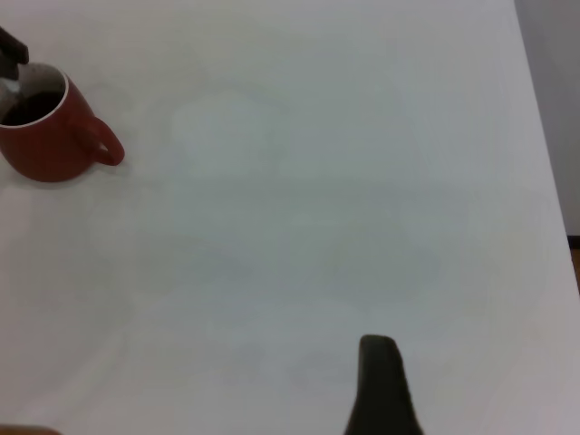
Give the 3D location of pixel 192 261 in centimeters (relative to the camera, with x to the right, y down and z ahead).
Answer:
(-8.7, 3.7, 51.6)

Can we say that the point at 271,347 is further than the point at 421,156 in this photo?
No

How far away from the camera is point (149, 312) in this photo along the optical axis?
0.492 m

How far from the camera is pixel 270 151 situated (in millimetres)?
578

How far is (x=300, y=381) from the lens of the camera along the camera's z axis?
1.524ft

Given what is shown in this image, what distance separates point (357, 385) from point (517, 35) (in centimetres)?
67.3

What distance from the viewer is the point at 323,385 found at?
46.3cm

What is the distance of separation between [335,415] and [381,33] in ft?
1.456

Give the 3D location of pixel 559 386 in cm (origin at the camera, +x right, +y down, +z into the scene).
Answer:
(23.0, 13.8, 46.7)

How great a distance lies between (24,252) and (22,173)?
8.4cm

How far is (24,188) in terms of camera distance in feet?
1.811

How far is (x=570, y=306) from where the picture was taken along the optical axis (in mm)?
502

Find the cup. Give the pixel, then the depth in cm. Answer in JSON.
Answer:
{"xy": [45, 137], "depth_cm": 50.6}

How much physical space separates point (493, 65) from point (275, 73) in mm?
252

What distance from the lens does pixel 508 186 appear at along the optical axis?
0.562m

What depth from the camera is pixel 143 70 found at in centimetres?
62.9

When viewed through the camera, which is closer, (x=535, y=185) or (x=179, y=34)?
(x=535, y=185)

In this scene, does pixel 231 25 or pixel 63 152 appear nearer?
pixel 63 152
